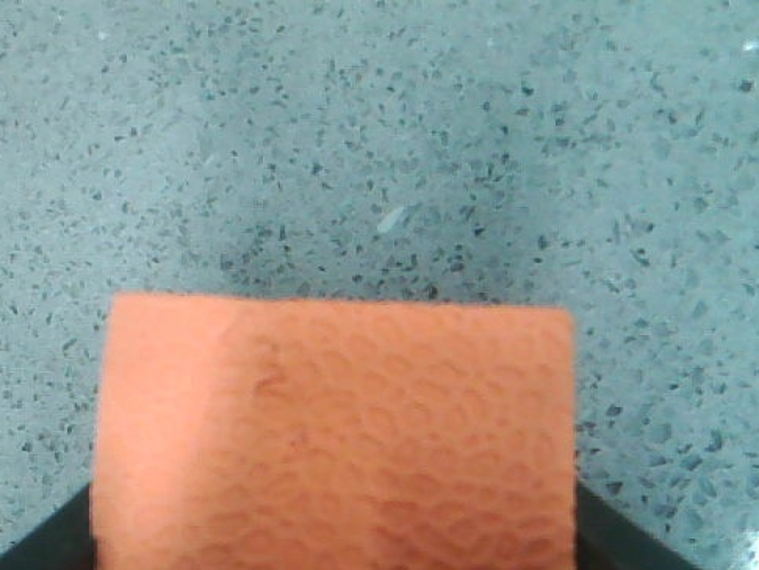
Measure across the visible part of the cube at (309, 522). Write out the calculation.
Actual span ~ 5.6 cm
Opposite edges: (91, 522), (575, 522)
Apparent span = 575 - 91 = 484 px
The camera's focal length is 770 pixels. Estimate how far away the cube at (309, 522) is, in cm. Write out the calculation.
Distance = focal length * actual span / apparent span = 770 * 5.6 / 484 = 8.9 cm
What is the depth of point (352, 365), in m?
0.093
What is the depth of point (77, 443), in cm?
17.5
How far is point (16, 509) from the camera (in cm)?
17.5
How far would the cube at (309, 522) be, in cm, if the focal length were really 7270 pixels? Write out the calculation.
Distance = focal length * actual span / apparent span = 7270 * 5.6 / 484 = 84.1 cm
